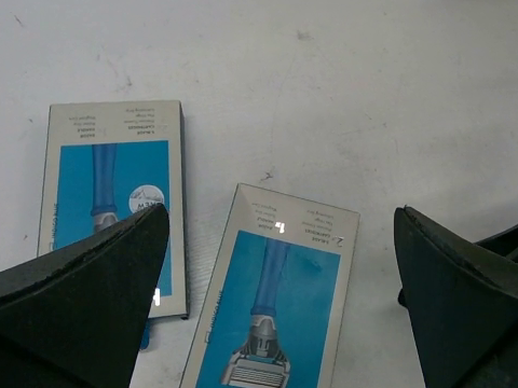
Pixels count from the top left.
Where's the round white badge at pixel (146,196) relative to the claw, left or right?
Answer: Left.
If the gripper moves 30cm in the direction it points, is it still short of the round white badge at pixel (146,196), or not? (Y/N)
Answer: N.
